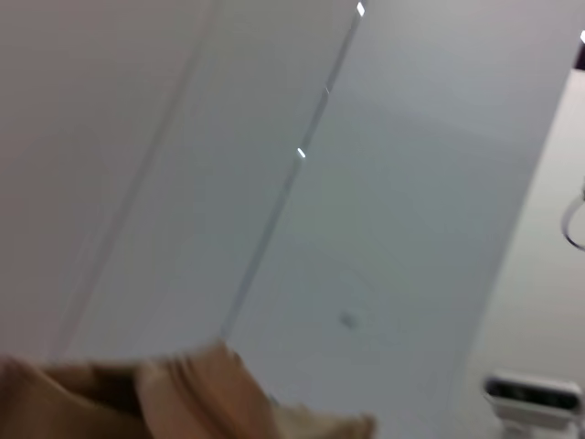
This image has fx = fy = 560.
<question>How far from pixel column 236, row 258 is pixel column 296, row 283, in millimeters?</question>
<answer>roughly 119 millimeters</answer>
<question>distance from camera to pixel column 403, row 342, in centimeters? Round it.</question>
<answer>roughly 96 centimeters</answer>
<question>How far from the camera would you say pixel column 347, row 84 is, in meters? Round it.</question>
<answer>roughly 1.07 meters</answer>
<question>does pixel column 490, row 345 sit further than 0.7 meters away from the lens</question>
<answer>yes</answer>
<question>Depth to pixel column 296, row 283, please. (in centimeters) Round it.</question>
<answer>roughly 101 centimeters</answer>
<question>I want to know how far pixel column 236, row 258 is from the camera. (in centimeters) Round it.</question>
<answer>roughly 99 centimeters</answer>
